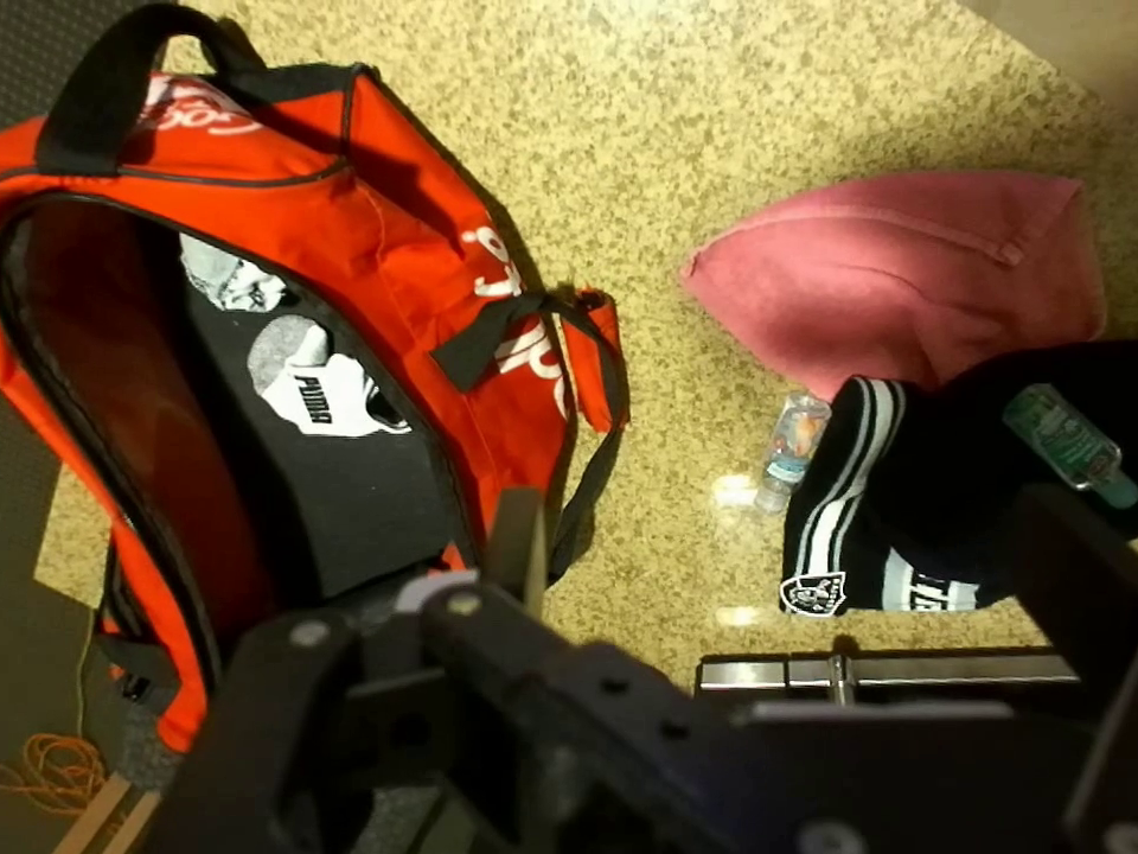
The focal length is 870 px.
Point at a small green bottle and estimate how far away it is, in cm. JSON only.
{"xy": [1067, 434], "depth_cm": 58.8}
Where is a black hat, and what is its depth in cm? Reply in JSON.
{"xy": [960, 476], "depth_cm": 62.2}
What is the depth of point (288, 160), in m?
0.450
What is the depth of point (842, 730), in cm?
9.5
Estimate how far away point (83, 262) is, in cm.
61.9
